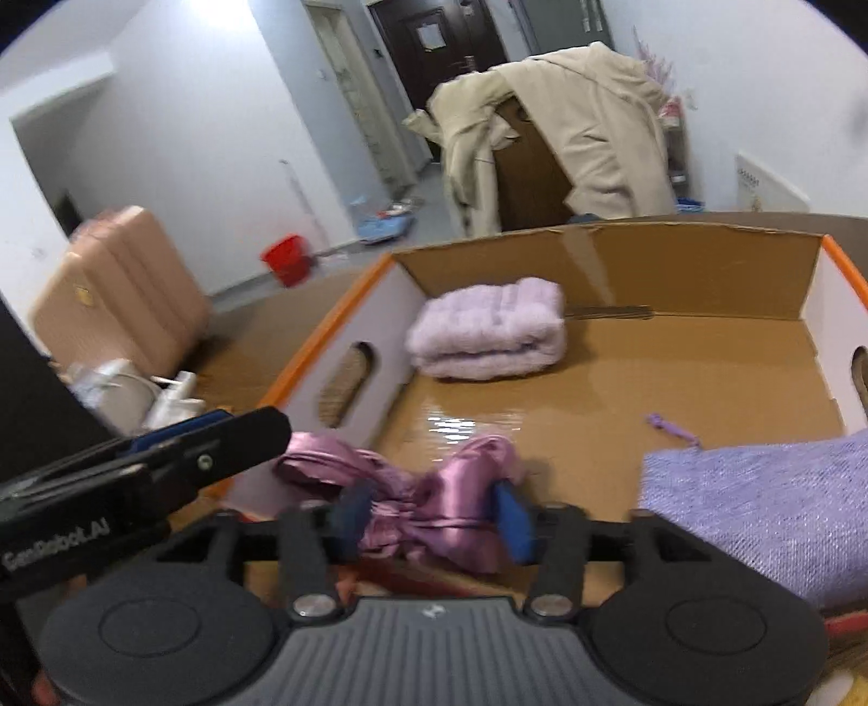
I need the actual distance from the lilac towel at (488, 336) to the pink satin cloth at (434, 505), not the on-screen one. Give it in m. Leave out the unit.
0.132
Check whether the width of the lilac towel at (488, 336) is under 0.03 metres. (yes/no)
No.
the pink satin cloth at (434, 505) or the lilac towel at (488, 336) nearer to camera
pink satin cloth
